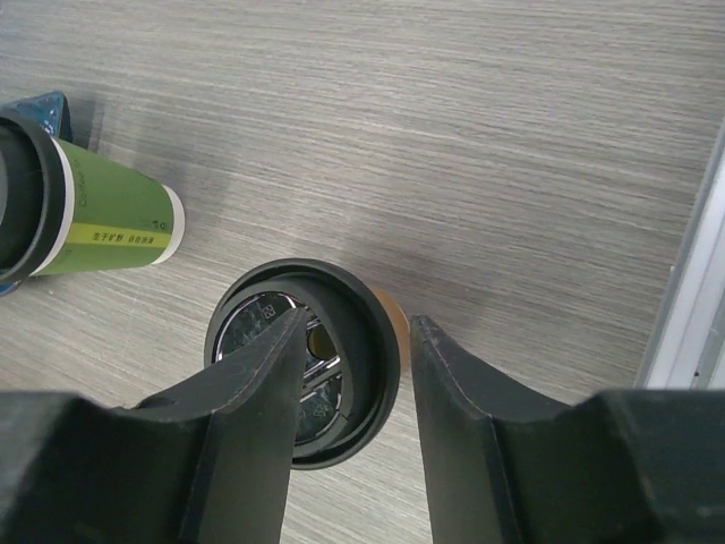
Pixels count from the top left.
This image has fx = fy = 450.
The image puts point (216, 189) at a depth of twelve inches.
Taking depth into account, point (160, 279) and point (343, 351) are nine inches apart.
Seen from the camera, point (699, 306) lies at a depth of nine inches.
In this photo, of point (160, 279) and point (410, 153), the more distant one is point (160, 279).
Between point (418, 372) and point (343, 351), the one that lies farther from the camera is point (343, 351).
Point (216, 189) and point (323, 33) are five inches apart.
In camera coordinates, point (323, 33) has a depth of eleven inches.
